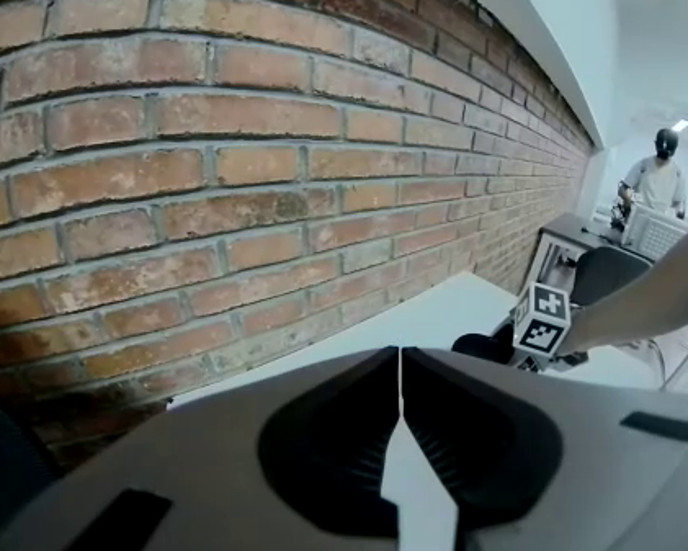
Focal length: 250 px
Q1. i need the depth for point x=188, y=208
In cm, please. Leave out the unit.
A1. 27.3

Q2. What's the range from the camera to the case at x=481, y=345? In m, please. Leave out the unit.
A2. 0.412

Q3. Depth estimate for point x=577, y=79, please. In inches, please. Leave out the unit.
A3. 15.9

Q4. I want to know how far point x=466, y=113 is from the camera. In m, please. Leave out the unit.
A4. 0.429

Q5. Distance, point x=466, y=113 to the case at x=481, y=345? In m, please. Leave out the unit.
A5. 0.498

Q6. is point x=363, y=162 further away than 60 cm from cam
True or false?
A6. false

